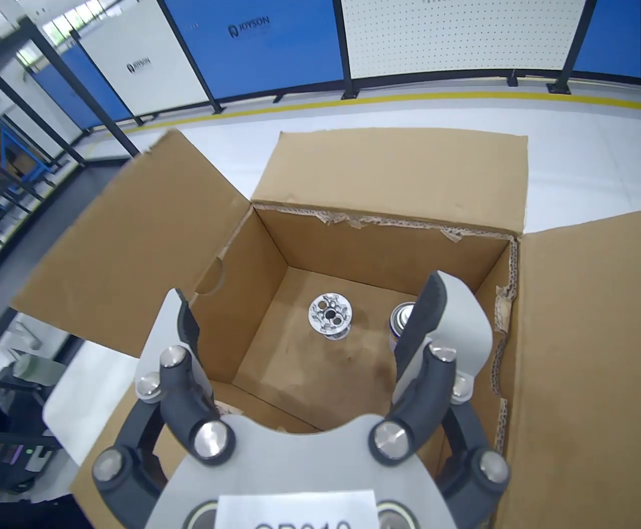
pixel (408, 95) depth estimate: 1819 mm.
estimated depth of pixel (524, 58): 1411 mm.
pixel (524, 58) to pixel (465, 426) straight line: 2397 mm.
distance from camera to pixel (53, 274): 190 mm.
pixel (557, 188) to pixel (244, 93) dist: 2579 mm.
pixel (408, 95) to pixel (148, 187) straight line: 2224 mm.
